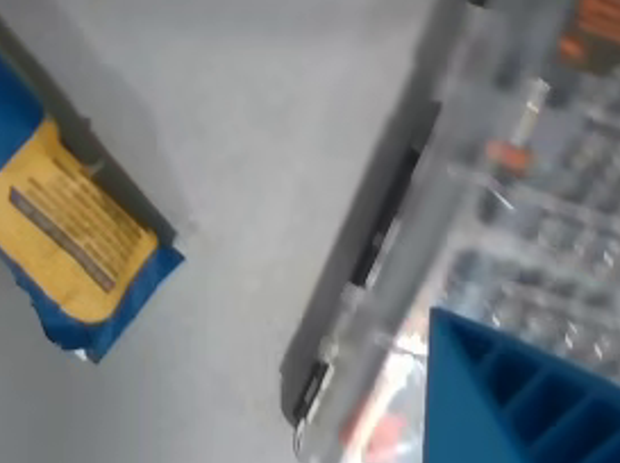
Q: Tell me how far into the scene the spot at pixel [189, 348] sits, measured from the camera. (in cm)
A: 39.3 centimetres
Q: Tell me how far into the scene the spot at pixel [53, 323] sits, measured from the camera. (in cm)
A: 35.7 centimetres
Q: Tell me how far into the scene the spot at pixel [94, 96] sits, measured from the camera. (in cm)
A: 36.3 centimetres
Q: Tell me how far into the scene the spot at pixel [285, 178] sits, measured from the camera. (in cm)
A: 37.8 centimetres
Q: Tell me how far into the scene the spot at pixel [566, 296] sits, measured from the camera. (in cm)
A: 37.9 centimetres
